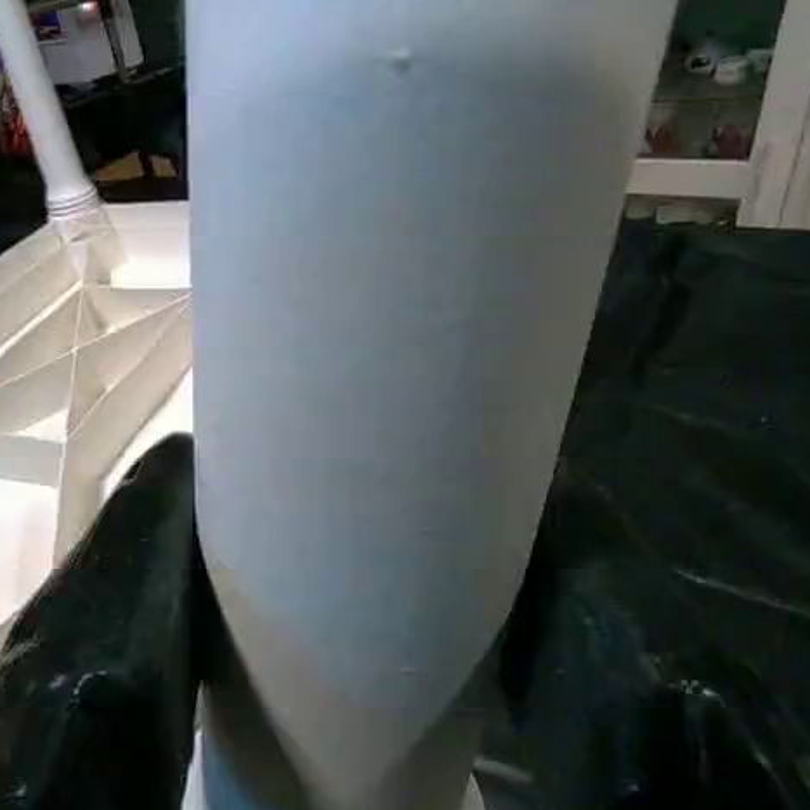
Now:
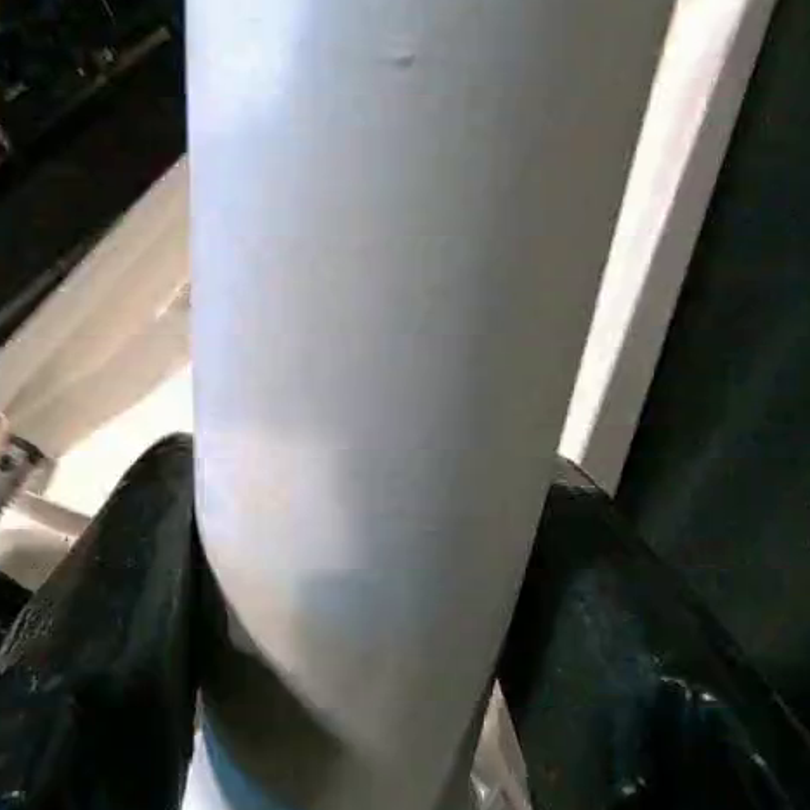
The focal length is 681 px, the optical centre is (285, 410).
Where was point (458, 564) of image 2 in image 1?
on the gripper
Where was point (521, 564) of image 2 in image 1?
on the gripper
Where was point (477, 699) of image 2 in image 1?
on the gripper
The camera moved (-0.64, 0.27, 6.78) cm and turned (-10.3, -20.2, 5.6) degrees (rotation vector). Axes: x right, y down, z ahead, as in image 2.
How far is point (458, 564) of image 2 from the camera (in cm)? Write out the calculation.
In image 1: it moves with the camera, so can't triangulate
Estimated depth ~ 6.8 cm
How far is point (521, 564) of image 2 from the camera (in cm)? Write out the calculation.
In image 1: it moves with the camera, so can't triangulate
Estimated depth ~ 7.5 cm
